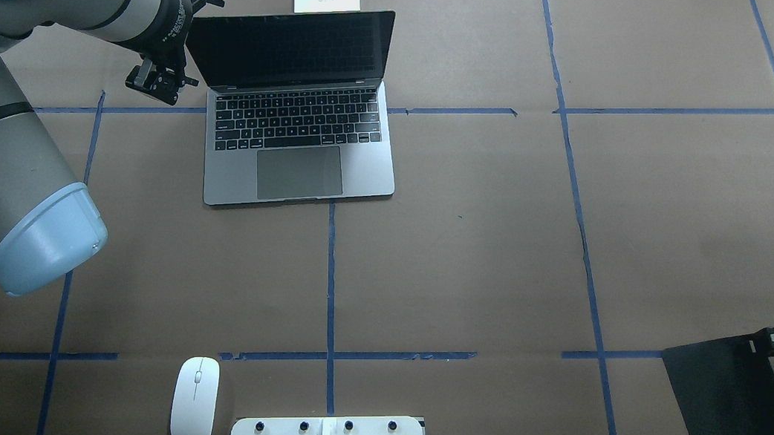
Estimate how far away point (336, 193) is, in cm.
83.3
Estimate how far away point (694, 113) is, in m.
0.900
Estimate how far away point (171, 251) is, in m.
0.812
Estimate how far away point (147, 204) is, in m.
0.832
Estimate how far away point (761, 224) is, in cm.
83.1
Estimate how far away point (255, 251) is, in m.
0.810
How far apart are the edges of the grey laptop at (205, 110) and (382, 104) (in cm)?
30.3
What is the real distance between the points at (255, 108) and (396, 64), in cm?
26.1
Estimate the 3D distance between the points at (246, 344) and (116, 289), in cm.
21.8
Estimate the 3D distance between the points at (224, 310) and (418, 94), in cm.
48.1
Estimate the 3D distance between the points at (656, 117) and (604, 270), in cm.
29.9
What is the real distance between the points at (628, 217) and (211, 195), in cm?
66.8
